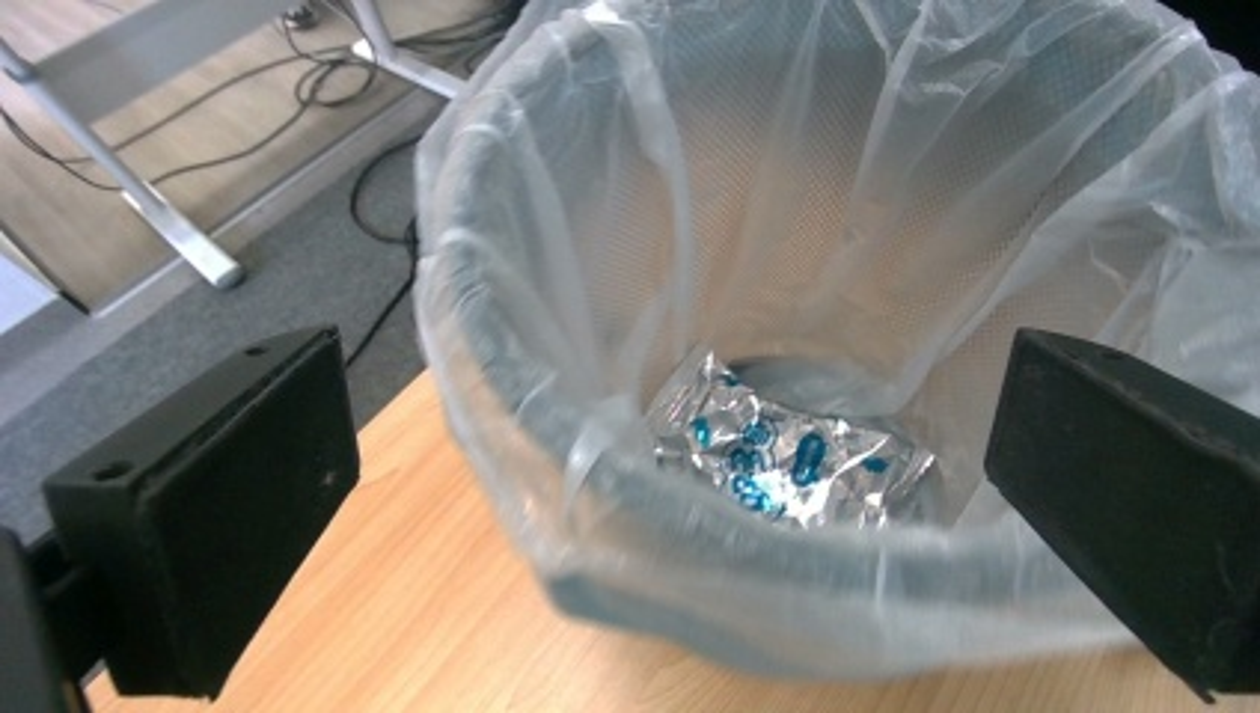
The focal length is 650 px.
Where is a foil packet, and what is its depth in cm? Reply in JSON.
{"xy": [821, 470], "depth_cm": 38.1}
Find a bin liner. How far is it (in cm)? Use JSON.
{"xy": [824, 185], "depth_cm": 30.5}
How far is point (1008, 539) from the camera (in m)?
0.118
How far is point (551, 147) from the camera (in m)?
0.228
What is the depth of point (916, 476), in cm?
37.3
